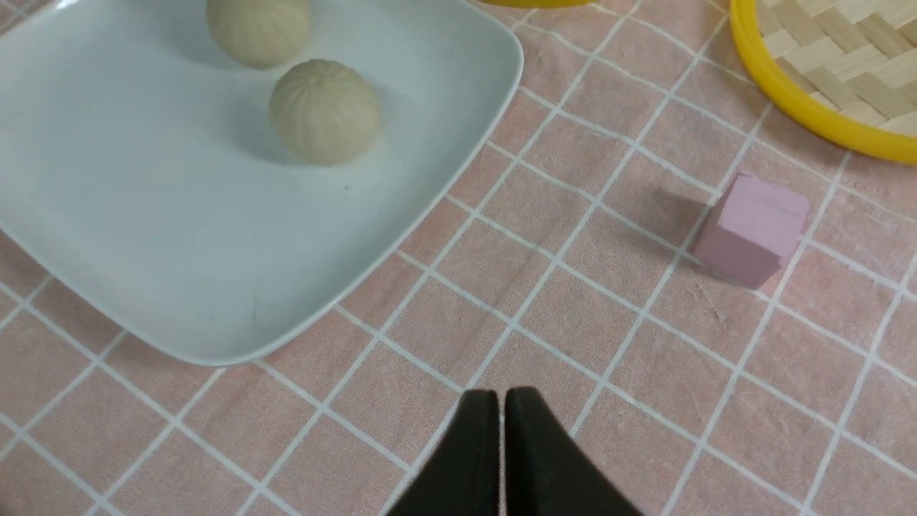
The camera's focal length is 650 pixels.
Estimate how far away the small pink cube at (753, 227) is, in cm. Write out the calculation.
Real span ≈ 4.7 cm
Opposite edges: (729, 277), (775, 185)
Span in the image = √((775 - 729)² + (277 - 185)²) = 103 px
Distance = focal length · real span / span in the image = 650 · 4.7 / 103 = 29.7 cm
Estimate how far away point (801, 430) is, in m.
0.287
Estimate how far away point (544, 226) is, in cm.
32.9
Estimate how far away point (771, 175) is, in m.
0.344
